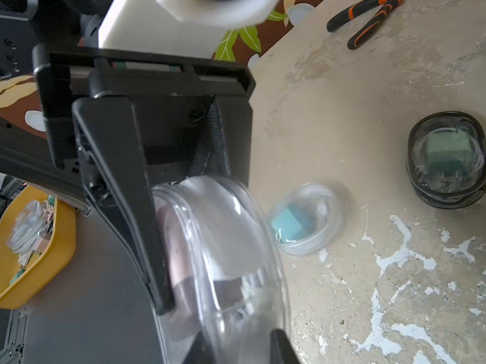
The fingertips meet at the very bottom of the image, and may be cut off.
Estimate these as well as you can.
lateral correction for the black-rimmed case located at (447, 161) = right
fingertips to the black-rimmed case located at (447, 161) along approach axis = 23.4 cm
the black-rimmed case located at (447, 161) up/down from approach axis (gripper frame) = 3.0 cm down
